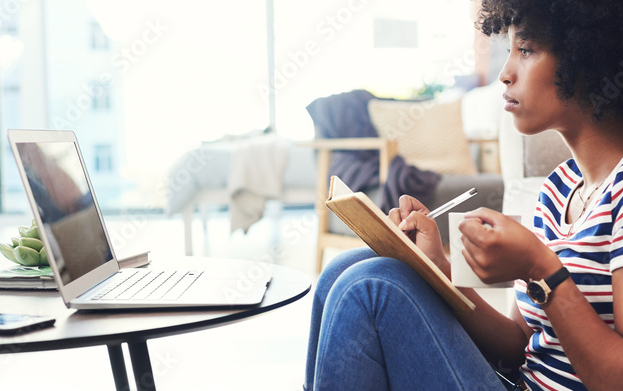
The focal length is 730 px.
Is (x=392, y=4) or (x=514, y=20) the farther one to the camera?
(x=392, y=4)

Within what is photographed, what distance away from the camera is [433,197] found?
3121 mm

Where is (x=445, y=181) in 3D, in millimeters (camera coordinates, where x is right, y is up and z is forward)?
(586, 61, 3141)

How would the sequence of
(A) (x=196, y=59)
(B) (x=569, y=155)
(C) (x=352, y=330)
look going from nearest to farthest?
(C) (x=352, y=330)
(B) (x=569, y=155)
(A) (x=196, y=59)

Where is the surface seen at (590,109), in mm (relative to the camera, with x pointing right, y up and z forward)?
(337, 104, 858)

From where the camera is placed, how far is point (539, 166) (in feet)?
6.09

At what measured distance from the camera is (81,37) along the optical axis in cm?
593

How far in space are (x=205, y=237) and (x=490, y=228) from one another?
3.52 m

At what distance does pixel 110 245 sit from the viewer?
114 cm

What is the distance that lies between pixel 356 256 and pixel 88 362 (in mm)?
1369

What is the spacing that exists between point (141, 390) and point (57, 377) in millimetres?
1168

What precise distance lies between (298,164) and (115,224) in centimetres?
193

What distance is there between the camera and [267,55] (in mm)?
6177

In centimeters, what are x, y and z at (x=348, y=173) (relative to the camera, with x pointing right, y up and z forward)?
(17, 10, 338)

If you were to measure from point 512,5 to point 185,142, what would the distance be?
5206mm

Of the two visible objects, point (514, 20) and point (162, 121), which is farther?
point (162, 121)

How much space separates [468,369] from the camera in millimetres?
736

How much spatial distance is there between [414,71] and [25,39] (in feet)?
10.1

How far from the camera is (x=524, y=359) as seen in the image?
938 millimetres

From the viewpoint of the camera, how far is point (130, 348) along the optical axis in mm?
848

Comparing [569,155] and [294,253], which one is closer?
[569,155]

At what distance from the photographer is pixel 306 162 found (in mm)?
4378

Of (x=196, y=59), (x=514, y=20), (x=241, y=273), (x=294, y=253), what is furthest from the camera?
(x=196, y=59)
